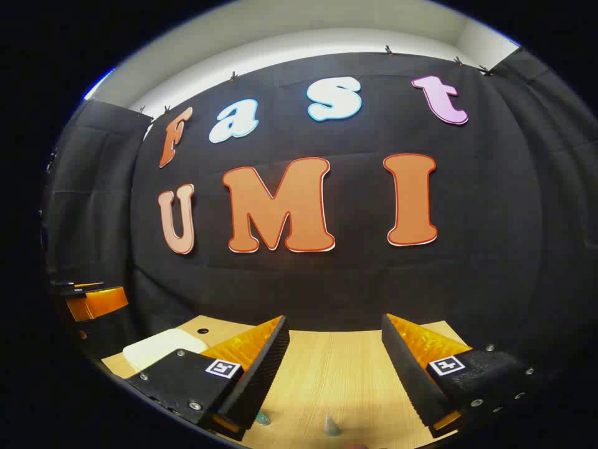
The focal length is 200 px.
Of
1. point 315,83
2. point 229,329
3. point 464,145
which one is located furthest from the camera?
point 229,329

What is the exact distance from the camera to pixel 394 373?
0.333 m

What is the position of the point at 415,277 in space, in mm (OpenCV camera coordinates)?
(350, 183, 515)

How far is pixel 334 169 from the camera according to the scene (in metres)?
0.537

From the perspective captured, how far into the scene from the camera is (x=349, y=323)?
595 mm

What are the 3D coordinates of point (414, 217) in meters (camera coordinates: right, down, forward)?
(0.322, -0.025, 0.495)

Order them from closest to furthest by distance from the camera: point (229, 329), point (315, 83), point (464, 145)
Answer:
point (464, 145), point (315, 83), point (229, 329)

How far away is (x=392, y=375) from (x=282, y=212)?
60.9 cm

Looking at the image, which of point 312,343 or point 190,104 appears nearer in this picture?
point 312,343

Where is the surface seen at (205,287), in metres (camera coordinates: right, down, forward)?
(-0.400, 0.286, 0.735)

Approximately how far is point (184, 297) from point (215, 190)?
0.597 meters

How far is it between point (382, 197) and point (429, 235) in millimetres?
190

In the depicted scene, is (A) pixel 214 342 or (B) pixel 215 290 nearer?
(A) pixel 214 342

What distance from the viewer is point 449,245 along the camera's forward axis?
0.473 meters

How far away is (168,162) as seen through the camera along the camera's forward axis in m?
0.734

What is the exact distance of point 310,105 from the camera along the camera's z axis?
54.1 cm

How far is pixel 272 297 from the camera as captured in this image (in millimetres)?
652

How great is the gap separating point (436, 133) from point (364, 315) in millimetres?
705

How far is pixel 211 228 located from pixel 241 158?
0.292 metres

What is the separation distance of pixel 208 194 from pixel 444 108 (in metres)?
0.874

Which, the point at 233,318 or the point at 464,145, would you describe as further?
the point at 233,318

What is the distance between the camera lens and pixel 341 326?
60.4 cm

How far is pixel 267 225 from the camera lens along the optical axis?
60.9 centimetres
